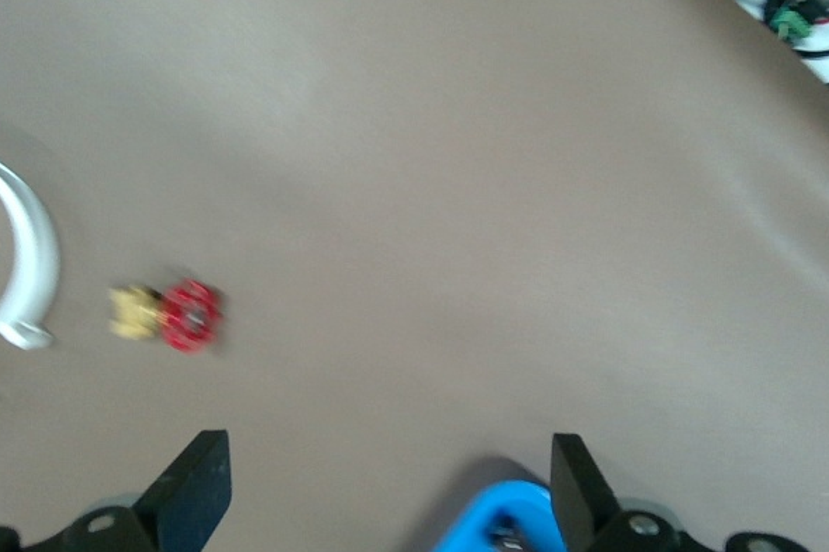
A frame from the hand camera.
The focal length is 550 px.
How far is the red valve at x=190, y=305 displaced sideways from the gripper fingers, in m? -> 0.16 m left
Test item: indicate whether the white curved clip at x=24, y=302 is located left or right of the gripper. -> Left
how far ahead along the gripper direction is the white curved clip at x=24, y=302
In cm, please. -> 24 cm
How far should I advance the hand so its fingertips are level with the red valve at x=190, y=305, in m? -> 0.23 m
